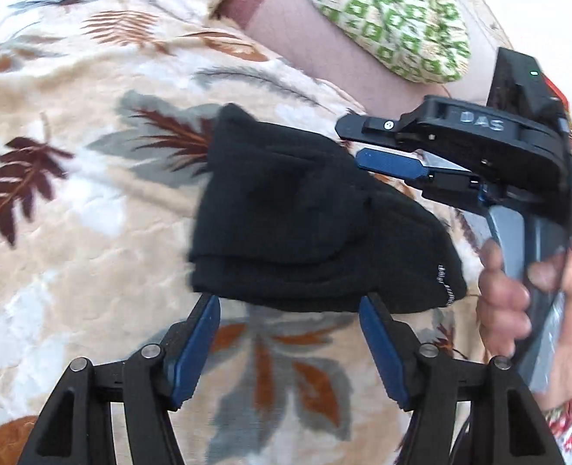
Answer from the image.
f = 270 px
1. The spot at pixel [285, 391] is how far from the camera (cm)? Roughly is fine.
Approx. 15 centimetres
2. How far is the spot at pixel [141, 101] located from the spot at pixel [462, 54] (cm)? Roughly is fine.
Approx. 60 centimetres
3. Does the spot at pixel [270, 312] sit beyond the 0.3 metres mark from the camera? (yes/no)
No
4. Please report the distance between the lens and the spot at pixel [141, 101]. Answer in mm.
Approx. 198 millimetres
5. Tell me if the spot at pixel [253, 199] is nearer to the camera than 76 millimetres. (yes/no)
No
